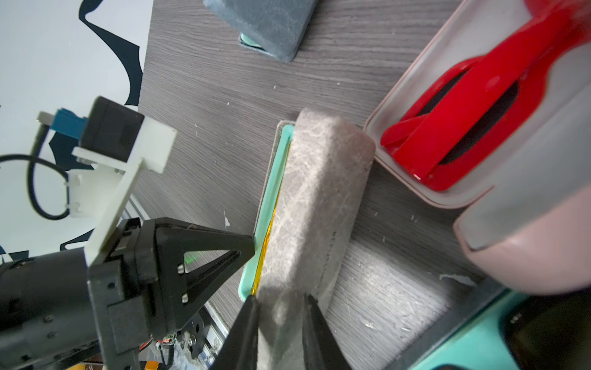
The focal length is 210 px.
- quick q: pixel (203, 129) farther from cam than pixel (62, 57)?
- No.
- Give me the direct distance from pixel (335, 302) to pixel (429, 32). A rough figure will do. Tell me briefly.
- About 18 centimeters, straight-line.
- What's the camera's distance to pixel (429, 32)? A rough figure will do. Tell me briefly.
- 12 centimeters or so.
